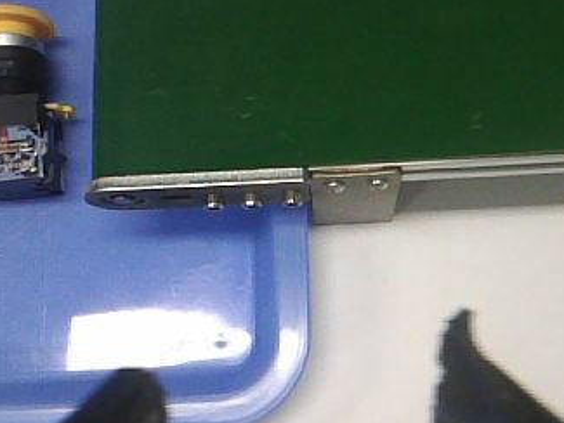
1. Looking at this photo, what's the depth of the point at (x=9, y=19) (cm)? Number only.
36.2
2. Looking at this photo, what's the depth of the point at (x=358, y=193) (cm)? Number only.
31.7
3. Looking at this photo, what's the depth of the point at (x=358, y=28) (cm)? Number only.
31.3
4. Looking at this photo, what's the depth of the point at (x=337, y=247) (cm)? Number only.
35.9
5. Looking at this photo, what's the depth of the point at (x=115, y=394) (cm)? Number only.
10.8
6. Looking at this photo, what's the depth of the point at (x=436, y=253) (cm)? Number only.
35.5
